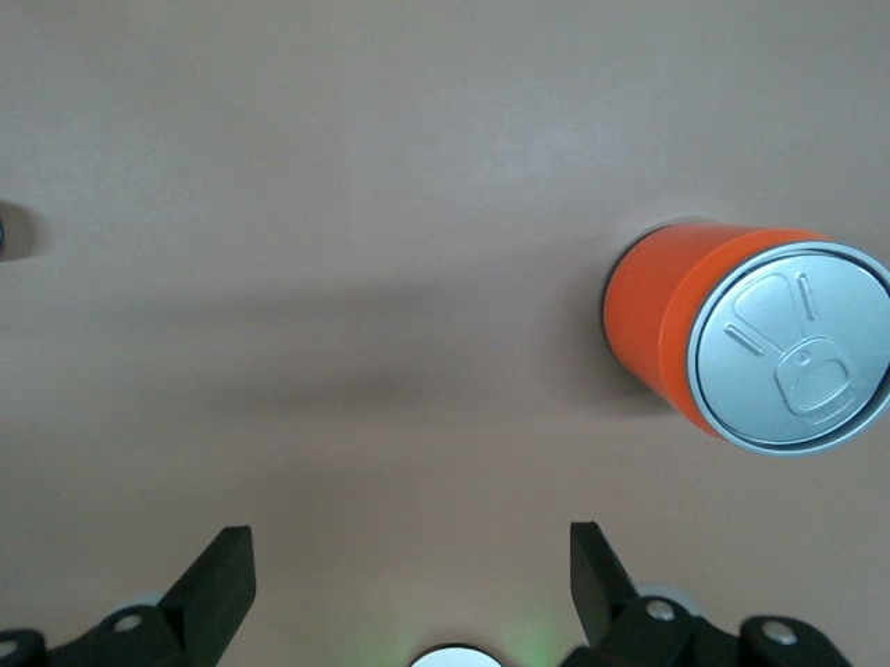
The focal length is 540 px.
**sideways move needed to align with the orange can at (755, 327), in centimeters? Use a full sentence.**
In the left-right direction, the orange can at (755, 327) is displaced from the claw by 23.4 centimeters to the right.

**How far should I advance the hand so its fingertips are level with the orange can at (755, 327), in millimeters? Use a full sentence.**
Looking down the gripper's axis, the fingertips are behind the orange can at (755, 327) by 224 millimeters.

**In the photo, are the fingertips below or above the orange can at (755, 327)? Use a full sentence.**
The fingertips appear below the orange can at (755, 327) in the photo.

